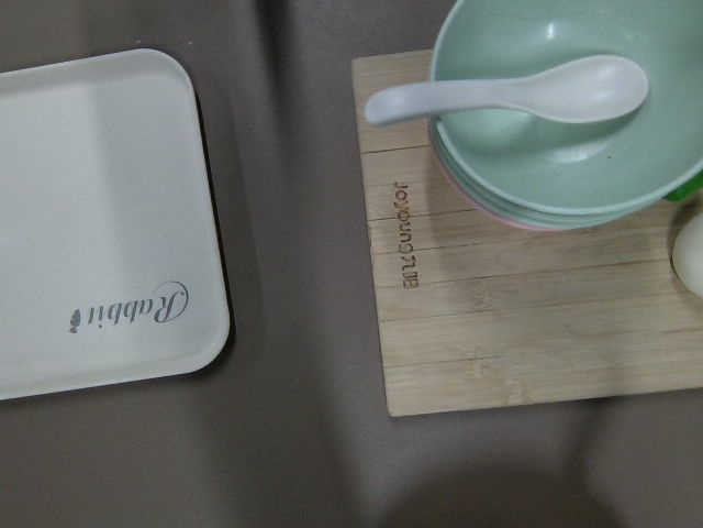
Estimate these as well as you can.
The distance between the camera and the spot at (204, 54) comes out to 352 millimetres.
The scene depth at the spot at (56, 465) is 361 millimetres.
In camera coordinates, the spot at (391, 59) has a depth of 335 millimetres.
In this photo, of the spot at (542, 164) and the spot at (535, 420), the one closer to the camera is the spot at (542, 164).
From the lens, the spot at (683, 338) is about 333 millimetres away.
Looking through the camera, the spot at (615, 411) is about 344 millimetres away.
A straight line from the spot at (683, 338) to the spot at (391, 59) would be 265 millimetres long.
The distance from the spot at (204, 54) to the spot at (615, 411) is 373 millimetres.
